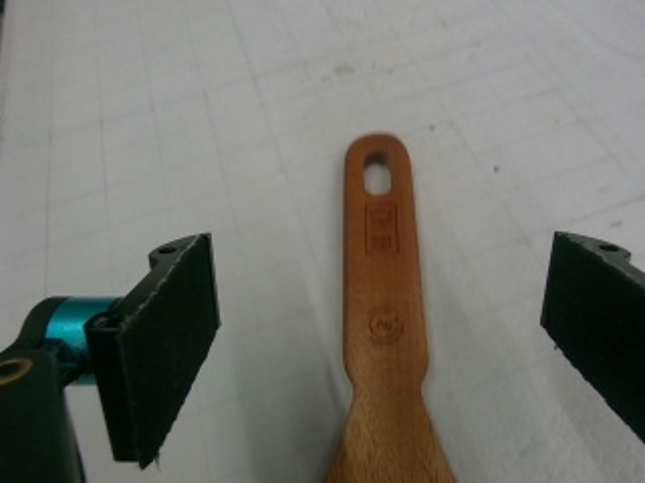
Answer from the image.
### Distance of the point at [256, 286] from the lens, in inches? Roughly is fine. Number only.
6

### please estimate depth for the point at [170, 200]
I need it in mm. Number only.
171

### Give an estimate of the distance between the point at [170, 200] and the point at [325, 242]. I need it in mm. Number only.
64

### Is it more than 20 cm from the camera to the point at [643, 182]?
no

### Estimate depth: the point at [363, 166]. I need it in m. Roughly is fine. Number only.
0.16

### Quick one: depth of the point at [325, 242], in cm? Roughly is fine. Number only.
15

